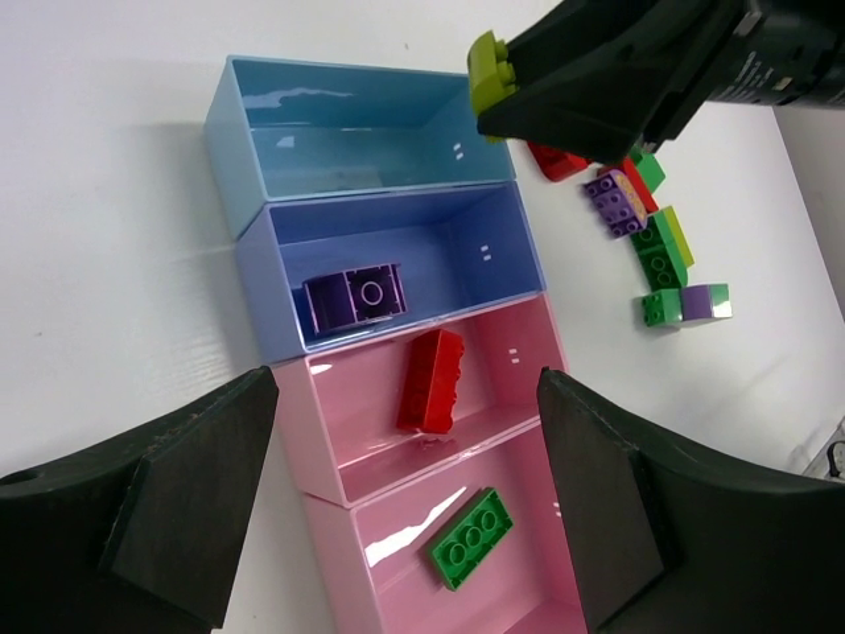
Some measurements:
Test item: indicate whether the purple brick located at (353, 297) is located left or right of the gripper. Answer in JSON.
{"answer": "left"}
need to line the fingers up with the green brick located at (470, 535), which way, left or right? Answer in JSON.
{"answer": "right"}
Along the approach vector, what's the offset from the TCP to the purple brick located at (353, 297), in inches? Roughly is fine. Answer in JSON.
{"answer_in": 5}
